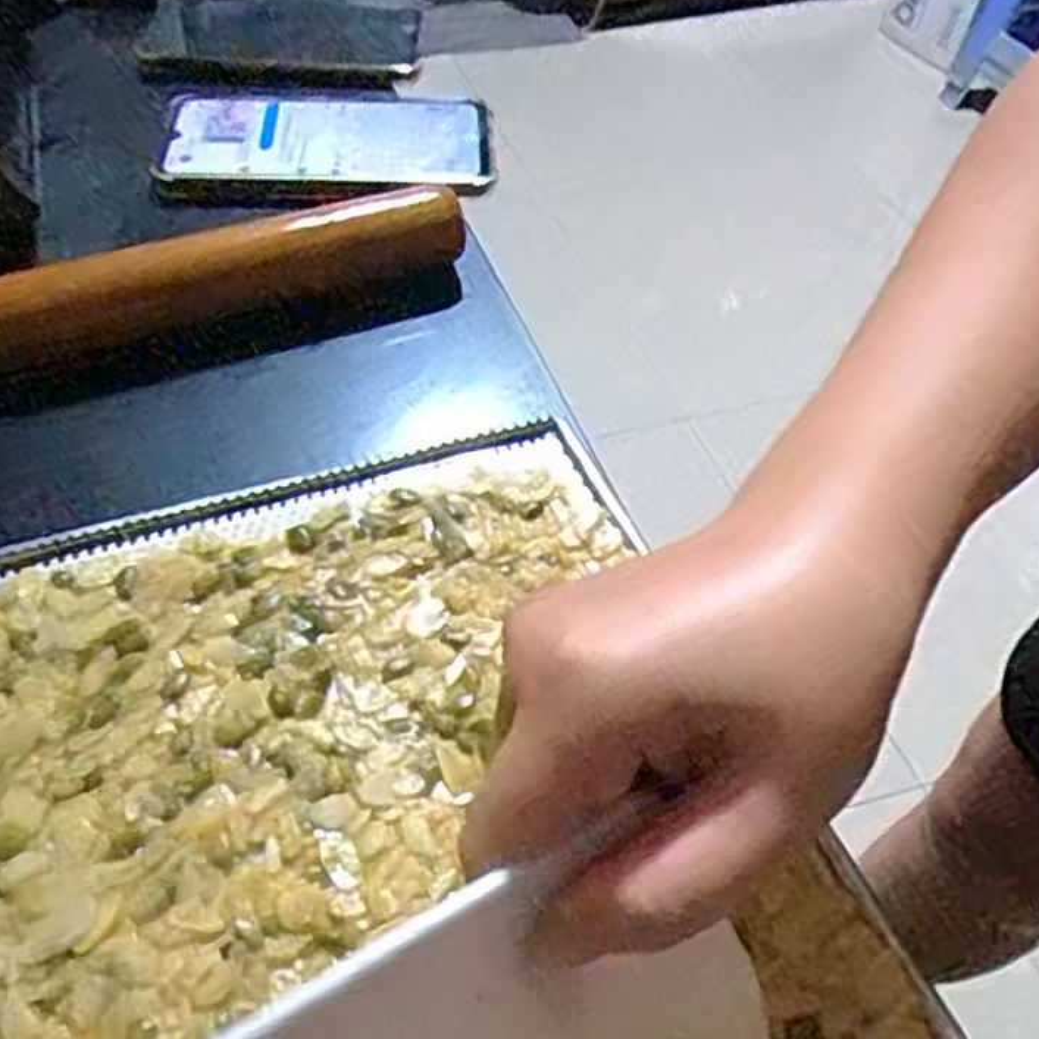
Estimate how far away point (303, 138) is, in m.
0.51
